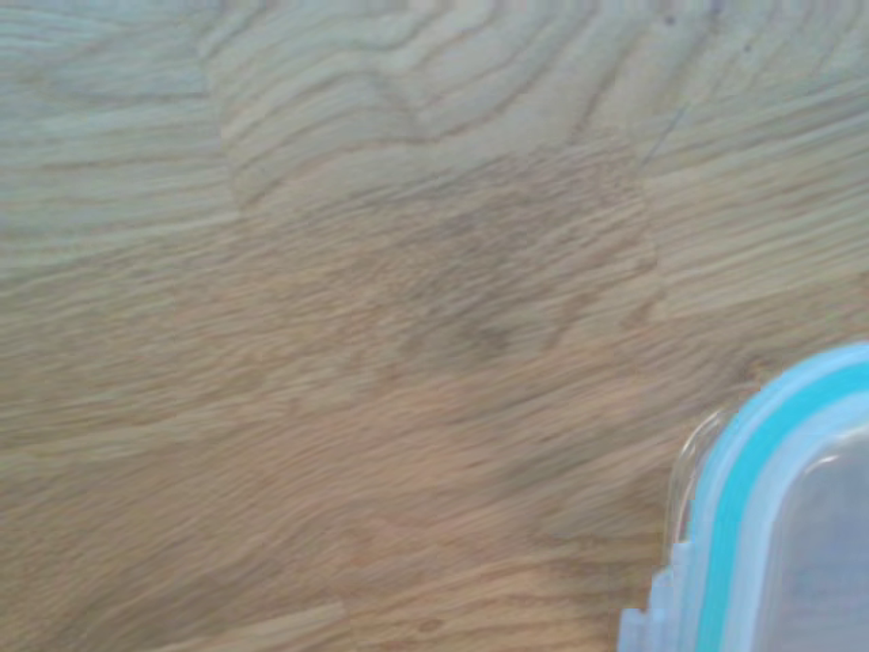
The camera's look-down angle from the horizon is 86 degrees.
